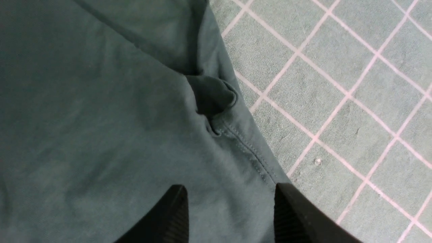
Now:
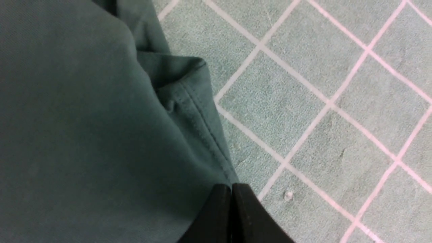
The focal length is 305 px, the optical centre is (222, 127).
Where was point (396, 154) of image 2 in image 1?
[395, 132]
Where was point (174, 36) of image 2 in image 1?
[235, 46]
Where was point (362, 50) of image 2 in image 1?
[373, 54]
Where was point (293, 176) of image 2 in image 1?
[321, 148]
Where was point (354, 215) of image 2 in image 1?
[365, 176]
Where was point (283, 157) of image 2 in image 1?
[314, 134]
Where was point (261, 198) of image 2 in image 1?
[298, 164]
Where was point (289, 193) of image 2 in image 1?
[318, 159]
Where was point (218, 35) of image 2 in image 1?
[267, 45]
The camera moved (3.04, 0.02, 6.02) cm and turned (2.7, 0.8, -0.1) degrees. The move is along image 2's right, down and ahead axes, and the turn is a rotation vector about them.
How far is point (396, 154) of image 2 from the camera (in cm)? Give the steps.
Match in image 1: (395, 132)
Lens distortion: small
Corrected for the turn = (395, 132) rotated by (-2.7, -0.8, 0.1) degrees = (390, 147)
Shift in y = 147 − 154 = -7 px, too small to triangulate
Depth by eye ≈ 16.6 cm
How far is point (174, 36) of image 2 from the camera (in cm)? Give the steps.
Match in image 1: (235, 46)
Lens distortion: small
Corrected for the turn = (235, 46) rotated by (-2.7, -0.8, 0.1) degrees = (231, 61)
Shift in x = 231 − 174 = 57 px
Pixels from centre = 231 − 222 = 9 px
Depth = (focal length × move right − pixels from centre × move ahead) / shift = (305 × 3.04 − 9 × 6.02) / 57 = (927.2 − 54.18) / 57 = 873.02 / 57 = 15.3 cm
